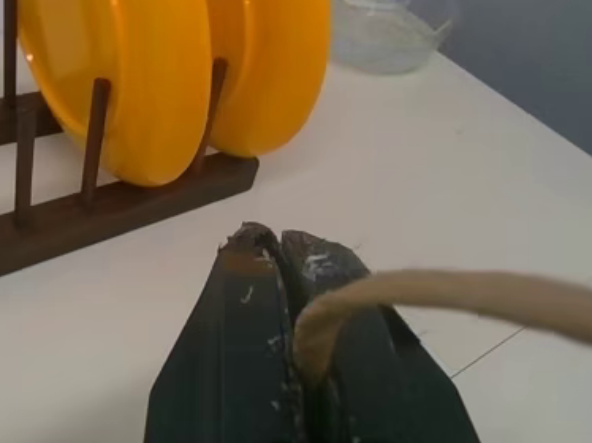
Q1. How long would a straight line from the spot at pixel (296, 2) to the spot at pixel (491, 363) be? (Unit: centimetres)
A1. Close to 22.0cm.

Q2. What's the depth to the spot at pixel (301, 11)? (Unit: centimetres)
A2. Roughly 29.1cm.

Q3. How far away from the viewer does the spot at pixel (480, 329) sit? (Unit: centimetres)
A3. 37.9cm.

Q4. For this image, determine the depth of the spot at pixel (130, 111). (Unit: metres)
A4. 0.283m or so.

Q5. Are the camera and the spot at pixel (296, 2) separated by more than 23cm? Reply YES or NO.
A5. YES

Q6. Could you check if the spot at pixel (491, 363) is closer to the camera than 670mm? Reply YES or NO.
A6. YES

